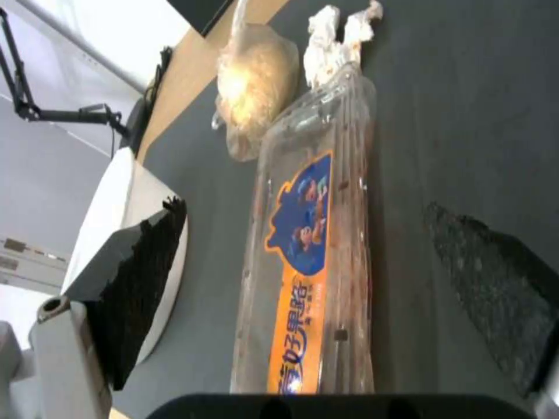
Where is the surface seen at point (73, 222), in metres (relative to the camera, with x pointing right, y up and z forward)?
(-0.737, -0.037, 1.003)

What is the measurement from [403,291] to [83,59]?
1.020 m

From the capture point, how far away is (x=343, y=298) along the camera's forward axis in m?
0.148

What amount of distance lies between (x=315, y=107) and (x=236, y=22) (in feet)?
0.424

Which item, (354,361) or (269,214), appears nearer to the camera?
(354,361)

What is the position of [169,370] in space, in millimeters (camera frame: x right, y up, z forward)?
(-125, -137, 318)

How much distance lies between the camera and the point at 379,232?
0.185m

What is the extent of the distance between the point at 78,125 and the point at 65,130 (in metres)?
0.066

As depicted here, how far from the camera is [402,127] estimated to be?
0.640 feet

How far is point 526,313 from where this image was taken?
73mm

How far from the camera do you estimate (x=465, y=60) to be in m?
0.177

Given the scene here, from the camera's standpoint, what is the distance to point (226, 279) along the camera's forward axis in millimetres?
290

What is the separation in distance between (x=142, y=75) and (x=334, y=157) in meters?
0.928

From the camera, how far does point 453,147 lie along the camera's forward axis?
16.7cm

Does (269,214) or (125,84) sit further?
(125,84)

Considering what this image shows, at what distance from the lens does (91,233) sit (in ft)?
1.440

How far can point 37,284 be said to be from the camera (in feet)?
2.860

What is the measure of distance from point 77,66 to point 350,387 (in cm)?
104.6

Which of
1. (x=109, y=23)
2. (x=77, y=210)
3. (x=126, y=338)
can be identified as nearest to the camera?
(x=126, y=338)

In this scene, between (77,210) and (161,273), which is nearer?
(161,273)

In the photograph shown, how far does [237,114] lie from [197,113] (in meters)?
0.227

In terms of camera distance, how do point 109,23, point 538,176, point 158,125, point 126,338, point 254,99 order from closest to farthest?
point 126,338
point 538,176
point 254,99
point 158,125
point 109,23

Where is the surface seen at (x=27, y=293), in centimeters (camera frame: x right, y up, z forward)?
(-77.1, -19.3, 85.7)
